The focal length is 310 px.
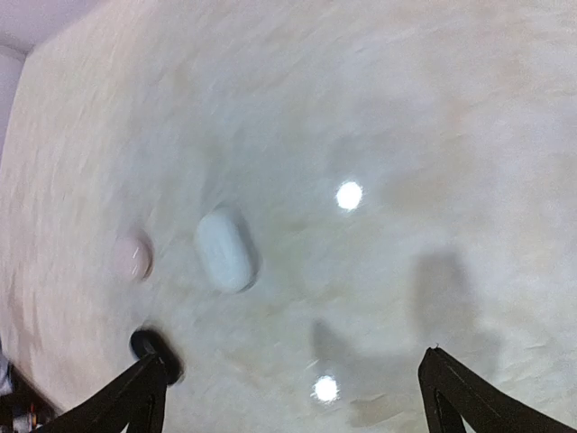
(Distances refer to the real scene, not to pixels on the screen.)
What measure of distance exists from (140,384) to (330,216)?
0.183 meters

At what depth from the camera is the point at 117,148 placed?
12.43 inches

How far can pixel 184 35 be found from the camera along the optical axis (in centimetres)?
29.8

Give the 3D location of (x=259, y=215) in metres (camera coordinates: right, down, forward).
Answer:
(-0.025, 0.000, 0.253)

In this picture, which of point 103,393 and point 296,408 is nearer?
point 103,393

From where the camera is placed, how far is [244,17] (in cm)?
27.4

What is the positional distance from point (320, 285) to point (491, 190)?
15.1 cm

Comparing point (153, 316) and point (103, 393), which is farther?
point (153, 316)

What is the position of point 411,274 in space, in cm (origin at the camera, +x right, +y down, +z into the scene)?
(9.0, 4.4, 21.2)

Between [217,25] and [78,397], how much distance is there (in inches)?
21.13

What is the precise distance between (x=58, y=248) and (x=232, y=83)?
1.090ft

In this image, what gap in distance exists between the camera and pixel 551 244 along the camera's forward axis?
6.96 inches

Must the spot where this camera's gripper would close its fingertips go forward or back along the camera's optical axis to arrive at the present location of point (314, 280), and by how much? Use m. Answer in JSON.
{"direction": "forward", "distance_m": 0.142}

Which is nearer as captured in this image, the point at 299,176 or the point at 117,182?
the point at 299,176

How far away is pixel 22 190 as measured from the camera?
1.329ft

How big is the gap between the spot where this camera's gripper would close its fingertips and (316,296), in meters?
0.142

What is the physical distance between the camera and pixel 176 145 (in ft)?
0.939

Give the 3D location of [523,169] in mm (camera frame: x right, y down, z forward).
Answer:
(180, -35, 188)

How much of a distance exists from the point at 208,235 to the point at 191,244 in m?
0.035

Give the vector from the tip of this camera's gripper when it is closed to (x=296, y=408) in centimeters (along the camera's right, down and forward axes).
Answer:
(0.4, 11.4, 13.8)

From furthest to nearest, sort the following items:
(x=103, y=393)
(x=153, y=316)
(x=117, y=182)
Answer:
1. (x=117, y=182)
2. (x=153, y=316)
3. (x=103, y=393)

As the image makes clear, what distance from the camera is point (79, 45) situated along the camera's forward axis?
38.0cm

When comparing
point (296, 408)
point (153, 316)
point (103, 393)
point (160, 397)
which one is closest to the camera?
point (103, 393)

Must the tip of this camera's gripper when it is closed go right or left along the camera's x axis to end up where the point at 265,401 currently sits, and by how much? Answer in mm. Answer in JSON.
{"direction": "left", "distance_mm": 23}

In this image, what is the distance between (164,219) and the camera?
0.934 ft

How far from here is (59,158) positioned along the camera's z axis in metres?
0.362

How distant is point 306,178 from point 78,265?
313 millimetres
